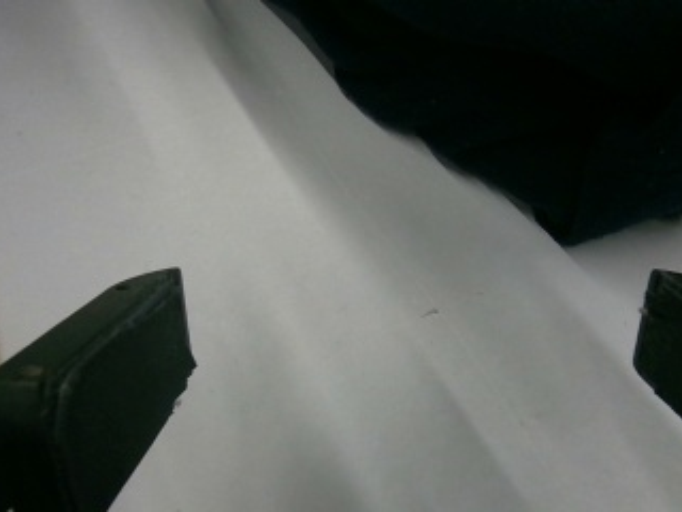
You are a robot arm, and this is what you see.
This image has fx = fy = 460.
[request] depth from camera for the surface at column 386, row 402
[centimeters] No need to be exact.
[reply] 14 cm.
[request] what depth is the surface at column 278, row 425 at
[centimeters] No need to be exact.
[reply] 13 cm.
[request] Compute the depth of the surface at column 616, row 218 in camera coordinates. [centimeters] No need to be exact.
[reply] 15 cm.
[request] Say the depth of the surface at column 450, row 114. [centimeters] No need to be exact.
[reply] 18 cm.
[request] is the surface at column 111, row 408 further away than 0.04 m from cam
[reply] Yes.
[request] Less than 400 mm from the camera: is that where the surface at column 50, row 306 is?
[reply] Yes.
